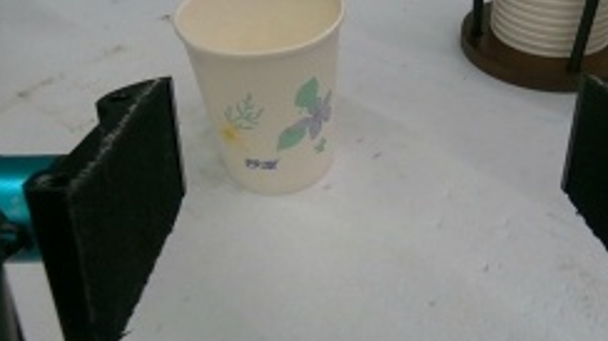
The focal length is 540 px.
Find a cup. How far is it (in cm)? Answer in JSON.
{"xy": [255, 23], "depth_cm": 25.5}
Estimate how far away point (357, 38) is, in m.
0.365
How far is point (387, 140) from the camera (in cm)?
27.8
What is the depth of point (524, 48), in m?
0.319
